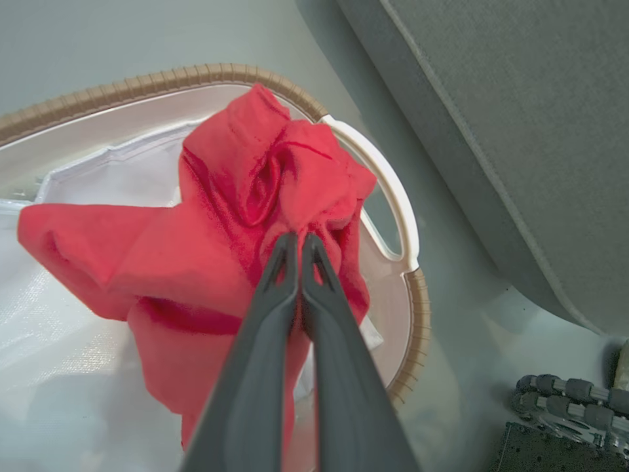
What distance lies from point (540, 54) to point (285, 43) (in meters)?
0.279

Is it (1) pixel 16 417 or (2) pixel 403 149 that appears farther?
(2) pixel 403 149

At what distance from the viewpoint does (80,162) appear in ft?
0.583

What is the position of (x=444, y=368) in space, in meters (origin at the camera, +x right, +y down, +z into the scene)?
(0.157, 0.160, 0.399)

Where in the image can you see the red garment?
(212, 250)

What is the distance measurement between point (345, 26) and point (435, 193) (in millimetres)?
262

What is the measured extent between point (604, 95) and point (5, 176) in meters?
0.375

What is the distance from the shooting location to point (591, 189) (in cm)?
25.5

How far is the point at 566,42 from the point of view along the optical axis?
22.2cm

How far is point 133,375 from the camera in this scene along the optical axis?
0.726ft

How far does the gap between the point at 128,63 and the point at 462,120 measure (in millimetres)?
340

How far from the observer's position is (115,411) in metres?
0.212

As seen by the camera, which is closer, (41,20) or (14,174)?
(14,174)

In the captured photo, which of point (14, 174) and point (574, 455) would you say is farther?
point (574, 455)

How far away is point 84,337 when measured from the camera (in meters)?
0.215

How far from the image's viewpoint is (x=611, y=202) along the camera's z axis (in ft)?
0.817

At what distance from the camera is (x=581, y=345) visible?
0.504 meters

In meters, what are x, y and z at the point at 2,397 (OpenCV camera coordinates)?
(-0.198, 0.103, 0.183)
